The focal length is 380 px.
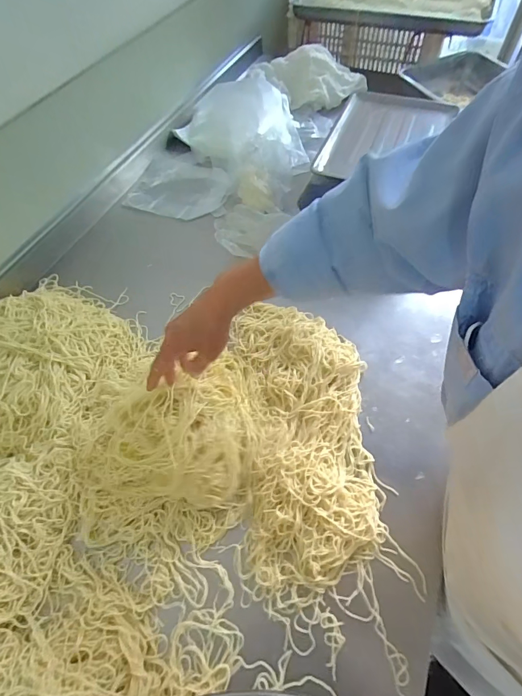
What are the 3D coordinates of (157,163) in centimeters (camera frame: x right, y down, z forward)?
(-25.0, -44.8, 92.2)

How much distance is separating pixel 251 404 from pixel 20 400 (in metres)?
0.332

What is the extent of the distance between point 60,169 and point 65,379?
54.6 centimetres

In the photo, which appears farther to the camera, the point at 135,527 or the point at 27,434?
the point at 27,434

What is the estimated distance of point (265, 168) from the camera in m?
0.877

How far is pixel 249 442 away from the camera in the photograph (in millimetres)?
526

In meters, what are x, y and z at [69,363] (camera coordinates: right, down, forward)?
(-0.296, 0.024, 0.585)

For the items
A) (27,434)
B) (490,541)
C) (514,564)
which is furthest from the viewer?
(27,434)

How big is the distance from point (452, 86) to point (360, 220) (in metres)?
1.100

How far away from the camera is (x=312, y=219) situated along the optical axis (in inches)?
14.78

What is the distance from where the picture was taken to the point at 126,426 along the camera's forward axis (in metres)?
0.491

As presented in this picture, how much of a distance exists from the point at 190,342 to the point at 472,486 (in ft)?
1.001

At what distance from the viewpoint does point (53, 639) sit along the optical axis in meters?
0.420

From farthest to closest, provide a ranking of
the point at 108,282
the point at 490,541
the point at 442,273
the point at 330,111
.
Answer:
1. the point at 330,111
2. the point at 108,282
3. the point at 442,273
4. the point at 490,541

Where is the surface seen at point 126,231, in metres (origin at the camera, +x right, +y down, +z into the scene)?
(-0.275, -0.239, 0.776)

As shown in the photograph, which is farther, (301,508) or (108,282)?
(108,282)

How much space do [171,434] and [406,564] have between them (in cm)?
33.1

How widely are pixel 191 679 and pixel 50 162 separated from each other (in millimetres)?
942

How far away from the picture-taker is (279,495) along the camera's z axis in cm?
49.7

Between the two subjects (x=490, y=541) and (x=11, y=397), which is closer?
(x=490, y=541)

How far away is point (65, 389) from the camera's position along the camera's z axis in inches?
22.61

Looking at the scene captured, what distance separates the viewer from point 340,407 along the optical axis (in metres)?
0.558

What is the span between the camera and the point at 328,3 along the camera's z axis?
115.2 centimetres
